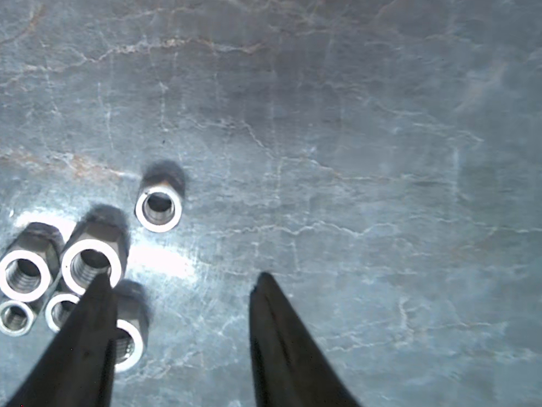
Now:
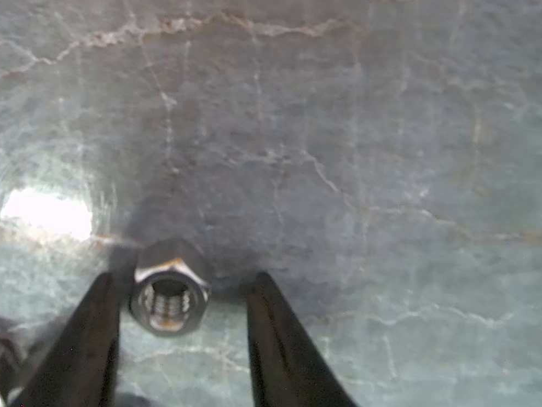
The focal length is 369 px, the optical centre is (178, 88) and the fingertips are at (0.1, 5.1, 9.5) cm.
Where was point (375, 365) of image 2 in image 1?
[286, 262]
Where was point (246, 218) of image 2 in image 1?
[208, 162]
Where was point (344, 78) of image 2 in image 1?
[265, 78]
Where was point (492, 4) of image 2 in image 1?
[347, 39]
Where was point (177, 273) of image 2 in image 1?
[164, 193]
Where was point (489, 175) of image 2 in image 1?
[350, 139]
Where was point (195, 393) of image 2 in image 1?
[172, 279]
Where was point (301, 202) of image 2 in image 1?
[240, 153]
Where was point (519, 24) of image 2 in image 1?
[363, 51]
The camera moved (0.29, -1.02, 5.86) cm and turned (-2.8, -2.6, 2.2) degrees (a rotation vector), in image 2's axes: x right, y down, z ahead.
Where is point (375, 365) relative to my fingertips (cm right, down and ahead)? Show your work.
Same point in image 1: (286, 262)
Lens distortion: small
Without the rotation = (286, 262) rotated by (2.8, 2.6, -2.2) degrees = (308, 238)
Disparity in y = 238 - 365 = -127 px
Pixels from centre = 238 - 88 = 150 px
Depth = (focal length · move down - pixels from centre · move ahead) / disparity = (369 · (-1.02) - 150 · 5.86) / (-127) = (-376.38 - 879) / (-127) = -1255.38 / (-127) = 9.9 cm
Right of the camera ≈ 5.3 cm
Down from the camera ≈ 7.0 cm
Offset = (right, down, depth) - fingertips = (5.3, 7.0, 9.9) - (0.1, 5.1, 9.5) = (5.2, 1.9, 0.4) cm
If I closed now, would that point be between the fingertips? no
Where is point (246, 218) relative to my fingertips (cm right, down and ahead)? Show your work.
Same point in image 1: (208, 162)
Lens distortion: small
Without the rotation = (208, 162) rotated by (2.8, 2.6, -2.2) degrees = (227, 142)
Disparity in y = 142 - 218 = -76 px
Pixels from centre = 142 - 88 = 54 px
Depth = (focal length · move down - pixels from centre · move ahead) / disparity = (369 · (-1.02) - 54 · 5.86) / (-76) = (-376.38 - 316.44) / (-76) = -692.82 / (-76) = 9.1 cm
Right of the camera ≈ 1.7 cm
Down from the camera ≈ 3.0 cm
Offset = (right, down, depth) - fingertips = (1.7, 3.0, 9.1) - (0.1, 5.1, 9.5) = (1.6, -2.1, -0.4) cm
If I closed now, would that point be between the fingertips? no
